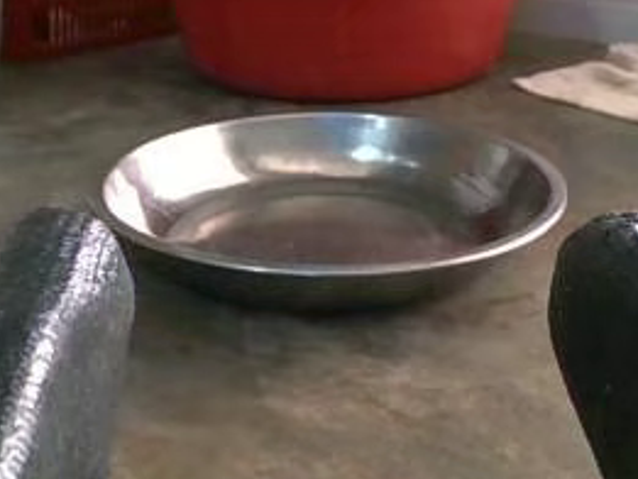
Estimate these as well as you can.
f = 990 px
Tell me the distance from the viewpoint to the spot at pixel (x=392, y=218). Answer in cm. I'd say 43.0 cm.
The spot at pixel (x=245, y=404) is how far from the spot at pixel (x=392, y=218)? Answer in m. ~0.150 m
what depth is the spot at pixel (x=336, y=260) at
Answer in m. 0.393 m, roughly.
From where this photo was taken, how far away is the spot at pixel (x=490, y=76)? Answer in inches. Estimated at 26.4 in.
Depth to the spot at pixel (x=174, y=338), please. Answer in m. Approximately 0.339 m.
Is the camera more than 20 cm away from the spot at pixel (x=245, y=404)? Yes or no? Yes.
